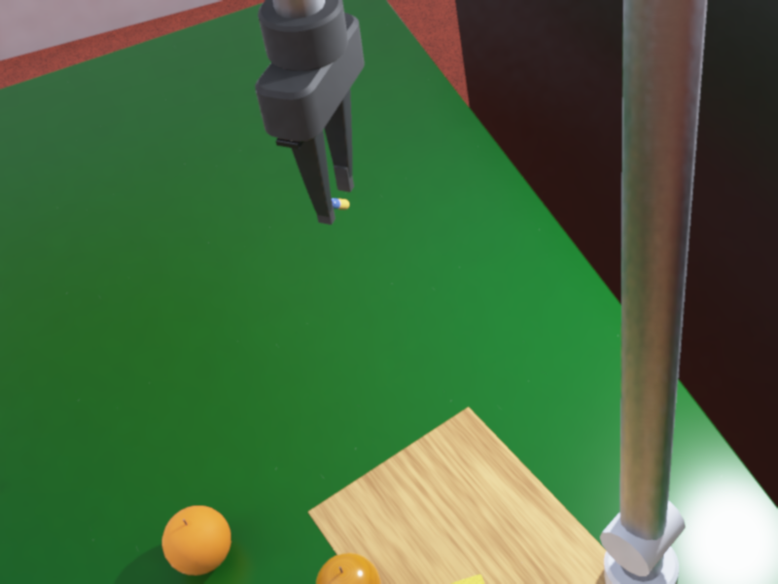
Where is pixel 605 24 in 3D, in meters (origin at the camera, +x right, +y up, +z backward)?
(0.335, 0.413, -1.409)

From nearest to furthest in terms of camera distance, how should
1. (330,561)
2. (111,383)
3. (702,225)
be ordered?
(330,561) → (111,383) → (702,225)

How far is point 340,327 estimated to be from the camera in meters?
1.25

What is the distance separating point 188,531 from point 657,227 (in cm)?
64.4

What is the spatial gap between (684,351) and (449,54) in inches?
71.57

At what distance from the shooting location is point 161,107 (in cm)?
173.3

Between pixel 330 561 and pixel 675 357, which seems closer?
pixel 675 357

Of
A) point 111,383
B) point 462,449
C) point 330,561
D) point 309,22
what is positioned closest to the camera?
point 309,22

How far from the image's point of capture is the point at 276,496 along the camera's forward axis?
3.534ft

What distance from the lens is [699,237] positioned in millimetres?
1360

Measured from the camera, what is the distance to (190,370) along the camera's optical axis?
48.98 inches

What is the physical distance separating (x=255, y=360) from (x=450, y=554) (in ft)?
1.31

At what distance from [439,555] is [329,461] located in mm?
187

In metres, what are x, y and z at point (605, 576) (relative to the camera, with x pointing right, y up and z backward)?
(0.219, -0.288, -0.923)

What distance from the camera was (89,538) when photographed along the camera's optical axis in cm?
108.2

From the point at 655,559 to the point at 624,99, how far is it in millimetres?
491

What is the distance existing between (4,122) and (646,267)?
1555 mm

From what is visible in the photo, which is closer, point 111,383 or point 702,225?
point 111,383

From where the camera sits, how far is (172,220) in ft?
4.87

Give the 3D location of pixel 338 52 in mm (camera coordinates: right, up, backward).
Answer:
(-42, 201, -762)

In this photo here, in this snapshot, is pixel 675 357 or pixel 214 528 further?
pixel 214 528

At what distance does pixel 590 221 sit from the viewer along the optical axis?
1.78 m

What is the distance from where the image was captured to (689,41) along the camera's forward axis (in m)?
0.47
